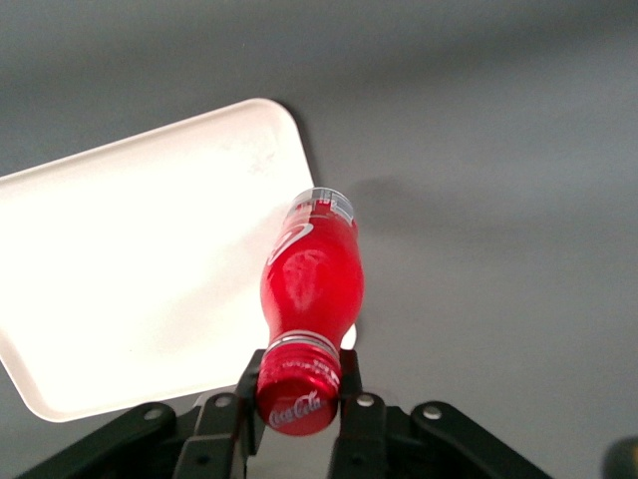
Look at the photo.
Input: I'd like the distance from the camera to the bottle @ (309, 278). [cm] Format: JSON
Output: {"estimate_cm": 15.8}
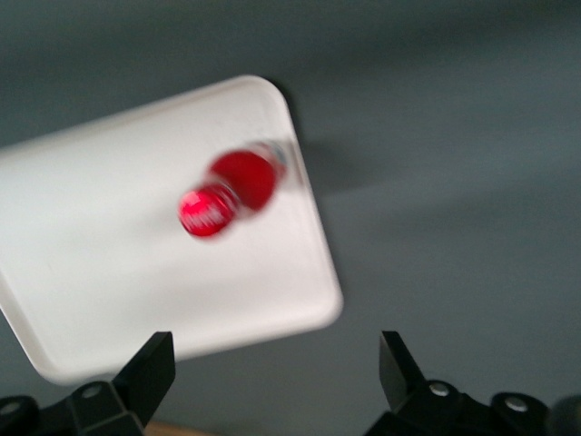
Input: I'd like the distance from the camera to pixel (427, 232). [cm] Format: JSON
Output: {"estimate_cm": 35.8}
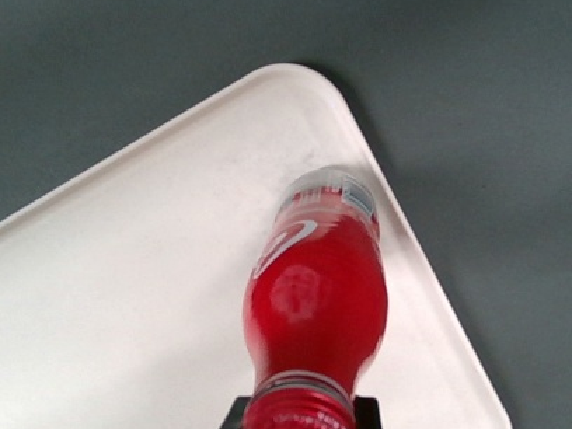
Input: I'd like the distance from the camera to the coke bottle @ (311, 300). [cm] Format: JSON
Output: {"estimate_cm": 15.6}
